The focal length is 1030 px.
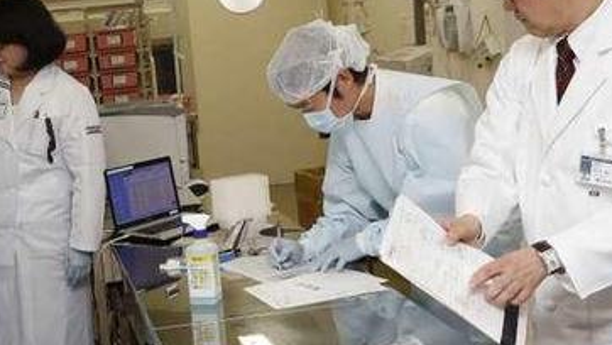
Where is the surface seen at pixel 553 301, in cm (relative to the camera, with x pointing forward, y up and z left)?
(199, -25, -46)

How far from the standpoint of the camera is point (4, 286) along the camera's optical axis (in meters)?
3.36

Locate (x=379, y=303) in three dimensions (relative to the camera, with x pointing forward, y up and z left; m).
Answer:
(2.36, -0.30, -0.17)

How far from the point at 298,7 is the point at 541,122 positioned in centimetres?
636

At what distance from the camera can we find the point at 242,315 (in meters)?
2.35

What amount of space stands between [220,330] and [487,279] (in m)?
0.74

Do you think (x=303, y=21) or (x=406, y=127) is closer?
(x=406, y=127)

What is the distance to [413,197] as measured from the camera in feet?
8.13

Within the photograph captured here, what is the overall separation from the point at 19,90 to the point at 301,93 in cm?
119

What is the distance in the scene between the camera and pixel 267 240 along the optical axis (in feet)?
10.2

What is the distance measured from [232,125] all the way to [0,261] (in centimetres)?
487

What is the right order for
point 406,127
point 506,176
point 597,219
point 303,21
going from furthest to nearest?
point 303,21
point 406,127
point 506,176
point 597,219

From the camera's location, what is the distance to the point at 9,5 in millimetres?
3234

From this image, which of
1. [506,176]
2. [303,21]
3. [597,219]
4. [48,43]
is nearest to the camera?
[597,219]

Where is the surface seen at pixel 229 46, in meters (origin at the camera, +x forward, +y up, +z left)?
(8.07, 0.98, 0.61)

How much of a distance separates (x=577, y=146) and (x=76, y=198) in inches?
73.2

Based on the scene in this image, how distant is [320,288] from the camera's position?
2.49 meters

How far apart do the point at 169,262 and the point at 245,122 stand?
17.7 ft

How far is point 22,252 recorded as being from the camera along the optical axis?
332cm

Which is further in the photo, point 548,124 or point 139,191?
point 139,191

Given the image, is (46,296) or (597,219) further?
(46,296)

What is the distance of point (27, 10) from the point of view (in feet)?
10.6

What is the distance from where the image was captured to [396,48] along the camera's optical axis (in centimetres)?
722
